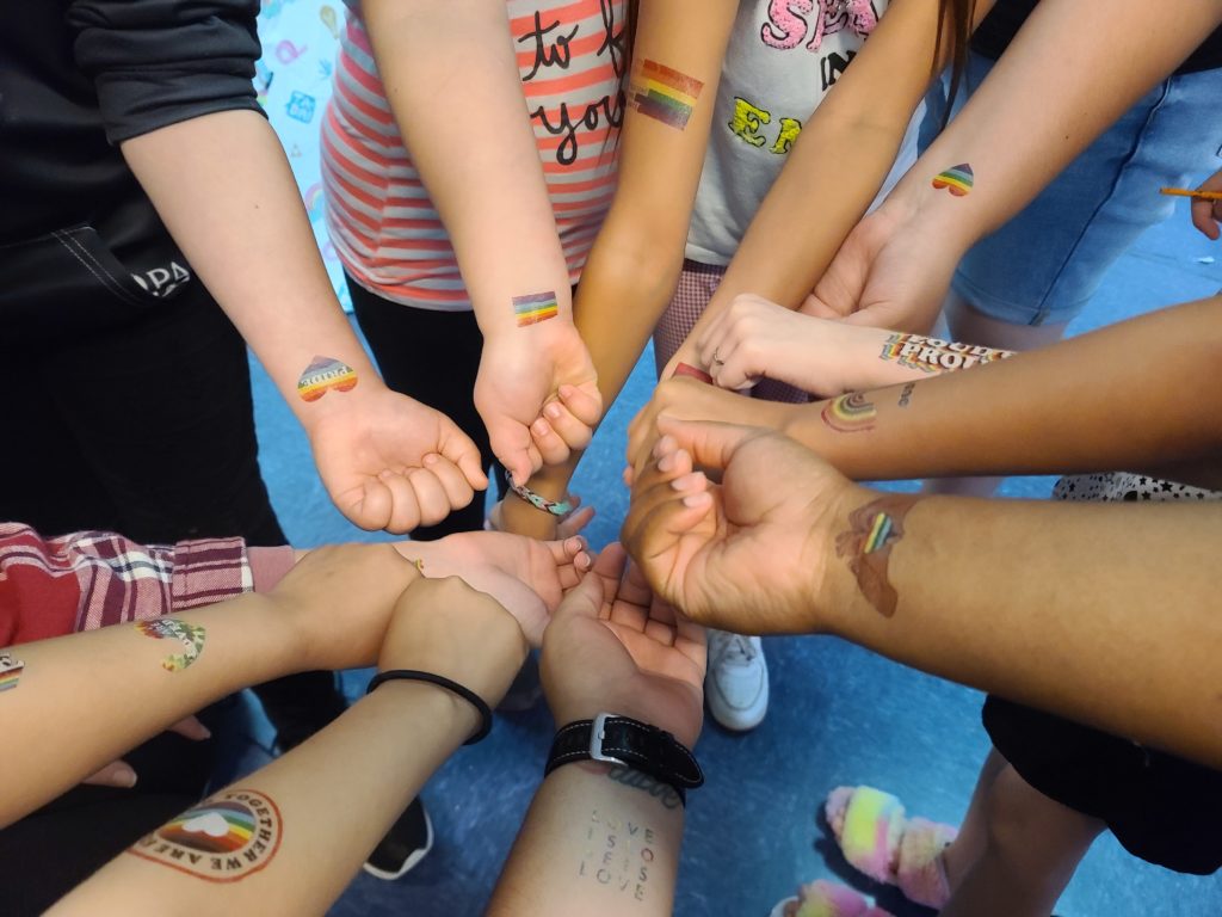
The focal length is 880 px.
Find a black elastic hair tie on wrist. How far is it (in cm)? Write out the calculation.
Location: (449, 688)
Endpoints: (380, 671), (492, 718)
Size in pixels = sqrt((492 - 380)**2 + (718 - 671)**2) = 121 px
Physical size ~ 5.9 cm
Depth = focal length * physical size / size in pixels = 880 * 5.9 / 121 = 42.9 cm
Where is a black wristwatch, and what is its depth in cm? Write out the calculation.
Location: (627, 750)
Endpoints: (556, 733), (699, 765)
Size in pixels = sqrt((699 - 556)**2 + (765 - 733)**2) = 147 px
Physical size ~ 6.9 cm
Depth = focal length * physical size / size in pixels = 880 * 6.9 / 147 = 41.3 cm
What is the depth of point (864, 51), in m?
0.537
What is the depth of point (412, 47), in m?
0.452
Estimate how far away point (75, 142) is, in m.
0.444
